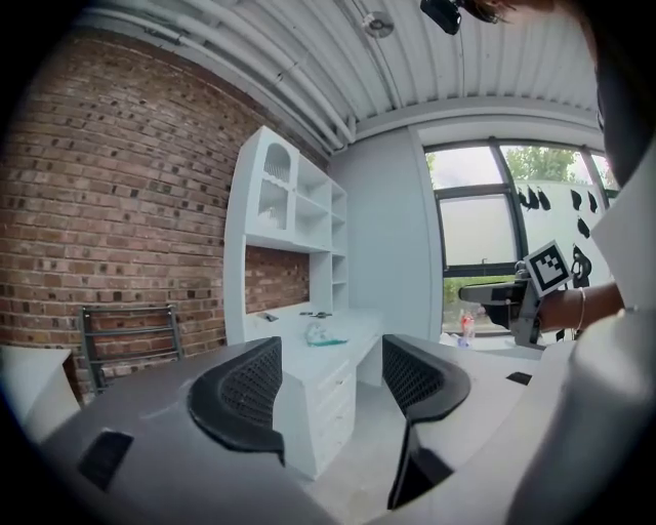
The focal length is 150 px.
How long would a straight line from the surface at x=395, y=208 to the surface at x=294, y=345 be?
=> 1.45m
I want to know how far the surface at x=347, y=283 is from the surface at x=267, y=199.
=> 1.03m
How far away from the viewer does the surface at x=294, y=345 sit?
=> 0.66m
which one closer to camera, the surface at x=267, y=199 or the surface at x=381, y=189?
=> the surface at x=267, y=199
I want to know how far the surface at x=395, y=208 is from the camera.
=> 1.45m
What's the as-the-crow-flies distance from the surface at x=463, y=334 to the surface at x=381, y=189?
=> 1.75m
